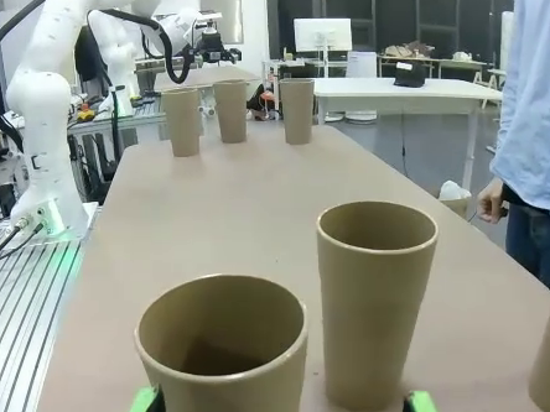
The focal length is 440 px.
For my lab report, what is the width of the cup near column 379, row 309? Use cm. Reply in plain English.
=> Somewhere near 7.2 centimetres.
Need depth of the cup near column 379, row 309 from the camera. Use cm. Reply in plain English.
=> Around 29.3 centimetres.
